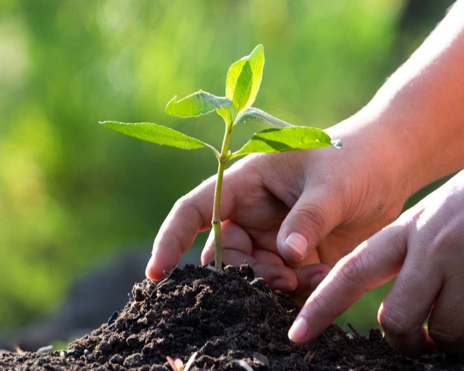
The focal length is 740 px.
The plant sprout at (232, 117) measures 11 centimetres across.
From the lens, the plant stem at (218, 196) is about 37 centimetres away.
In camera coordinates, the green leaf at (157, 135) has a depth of 35 centimetres.
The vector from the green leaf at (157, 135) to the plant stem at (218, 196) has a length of 4 centimetres.
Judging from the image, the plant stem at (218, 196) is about 7 centimetres long.
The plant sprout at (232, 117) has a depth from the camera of 37 centimetres.
